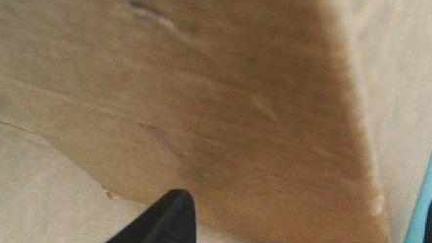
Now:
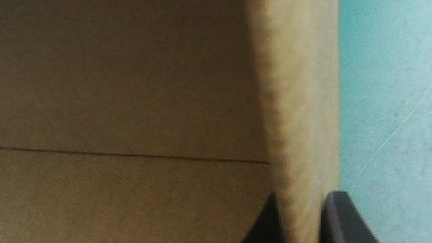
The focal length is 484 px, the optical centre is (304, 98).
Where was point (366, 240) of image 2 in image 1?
on the gripper
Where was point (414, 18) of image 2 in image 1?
out of view
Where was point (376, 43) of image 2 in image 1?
out of view
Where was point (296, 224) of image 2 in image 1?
moved
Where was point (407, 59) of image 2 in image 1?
out of view
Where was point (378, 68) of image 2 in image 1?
out of view
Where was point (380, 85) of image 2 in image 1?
out of view
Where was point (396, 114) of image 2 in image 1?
out of view
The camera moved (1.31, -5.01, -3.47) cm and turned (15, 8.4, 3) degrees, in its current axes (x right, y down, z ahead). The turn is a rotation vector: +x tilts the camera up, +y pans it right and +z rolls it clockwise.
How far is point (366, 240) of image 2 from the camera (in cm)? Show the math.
In image 1: it moves with the camera, so can't triangulate
Estimated depth ≈ 9.4 cm
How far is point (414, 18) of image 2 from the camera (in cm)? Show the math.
In image 1: out of view, so can't triangulate
Estimated depth ≈ 32.4 cm
